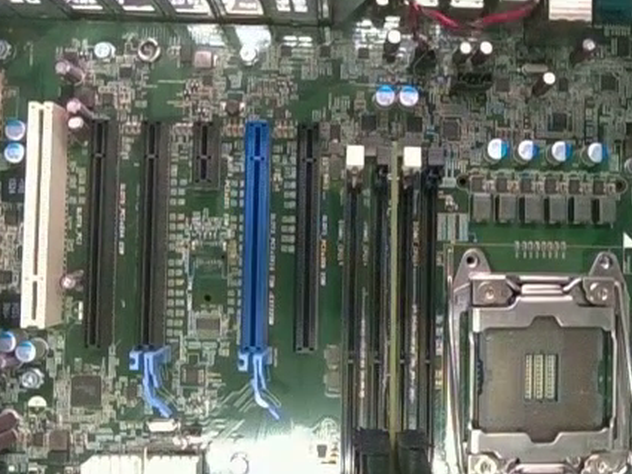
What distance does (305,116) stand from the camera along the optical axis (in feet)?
0.79

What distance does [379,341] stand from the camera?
9.27 inches

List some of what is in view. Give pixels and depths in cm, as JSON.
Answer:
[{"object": "slot bank", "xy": [369, 314], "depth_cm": 23.6}, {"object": "socket", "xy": [543, 372], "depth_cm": 23.1}]

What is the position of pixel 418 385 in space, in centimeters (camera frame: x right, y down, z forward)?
(4.2, 6.0, 23.4)

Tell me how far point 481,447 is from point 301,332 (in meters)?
0.09

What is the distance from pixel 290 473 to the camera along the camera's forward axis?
236mm

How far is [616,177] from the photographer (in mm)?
234

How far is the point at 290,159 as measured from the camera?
0.787ft

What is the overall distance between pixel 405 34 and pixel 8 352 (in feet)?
0.67

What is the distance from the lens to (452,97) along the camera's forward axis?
0.782ft

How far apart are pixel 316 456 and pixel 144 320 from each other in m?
0.09

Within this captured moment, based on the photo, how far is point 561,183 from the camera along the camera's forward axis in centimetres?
23.5

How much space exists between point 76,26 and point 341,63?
109 mm

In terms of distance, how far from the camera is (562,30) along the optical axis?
0.22 metres

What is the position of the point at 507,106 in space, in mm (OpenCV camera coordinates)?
(80, -55, 237)
